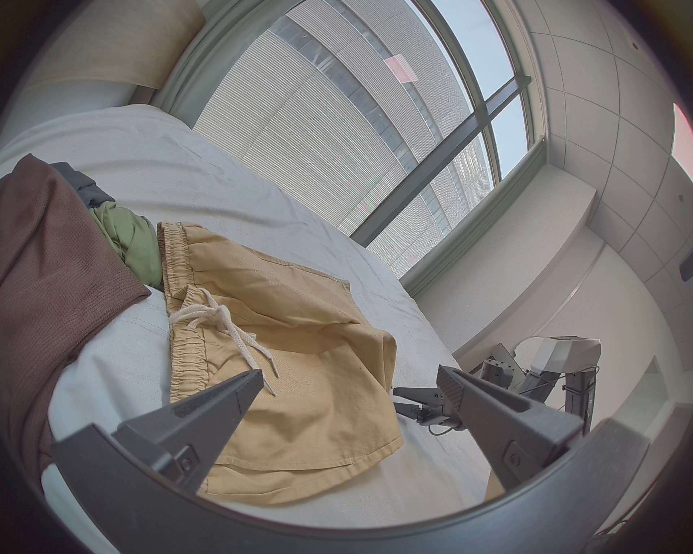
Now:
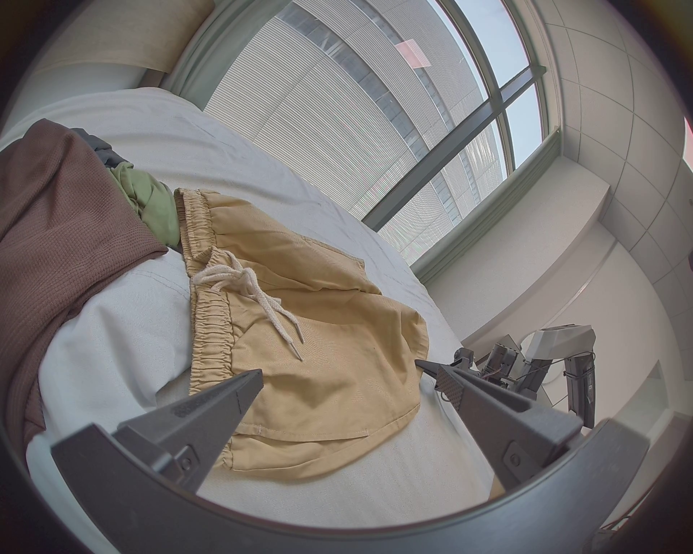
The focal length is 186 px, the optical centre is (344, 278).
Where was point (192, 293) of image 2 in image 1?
[170, 331]
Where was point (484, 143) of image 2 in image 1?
[472, 155]
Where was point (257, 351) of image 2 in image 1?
hidden
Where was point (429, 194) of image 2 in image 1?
[419, 206]
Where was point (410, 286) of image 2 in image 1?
[398, 302]
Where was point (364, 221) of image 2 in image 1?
[354, 235]
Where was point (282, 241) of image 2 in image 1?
[256, 277]
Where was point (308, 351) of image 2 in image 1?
[282, 385]
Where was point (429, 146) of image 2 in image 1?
[418, 159]
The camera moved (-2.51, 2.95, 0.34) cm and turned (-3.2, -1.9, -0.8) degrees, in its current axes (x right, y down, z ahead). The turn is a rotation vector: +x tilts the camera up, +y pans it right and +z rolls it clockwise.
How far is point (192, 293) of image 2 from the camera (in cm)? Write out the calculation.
Match in image 1: (170, 331)
Lens distortion: too large to triangulate
Depth by eye ~ 13.0 cm
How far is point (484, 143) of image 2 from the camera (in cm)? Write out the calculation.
Match in image 1: (472, 155)
Lens distortion: too large to triangulate
Depth by eye ~ 121.6 cm
